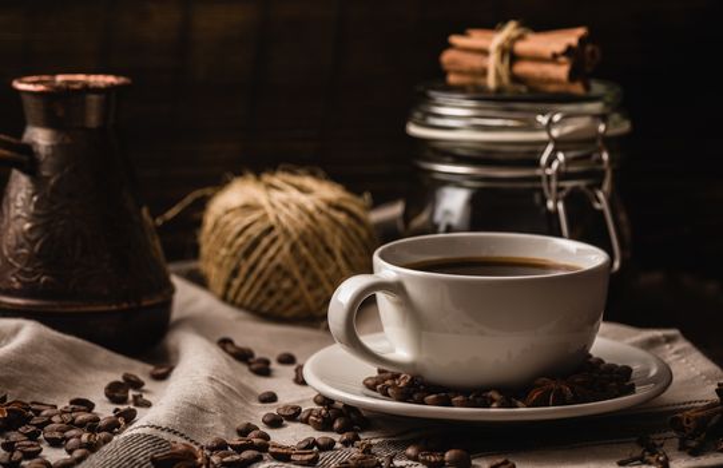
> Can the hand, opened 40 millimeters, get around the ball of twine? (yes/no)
no
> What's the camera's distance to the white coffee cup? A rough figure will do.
727 millimeters
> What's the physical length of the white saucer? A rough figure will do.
150 millimeters
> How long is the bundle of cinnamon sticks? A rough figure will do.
82 millimeters
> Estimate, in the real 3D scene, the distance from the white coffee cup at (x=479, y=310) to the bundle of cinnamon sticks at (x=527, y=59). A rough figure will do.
251 millimeters
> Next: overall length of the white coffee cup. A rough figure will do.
111 millimeters
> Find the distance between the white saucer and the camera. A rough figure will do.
771 millimeters
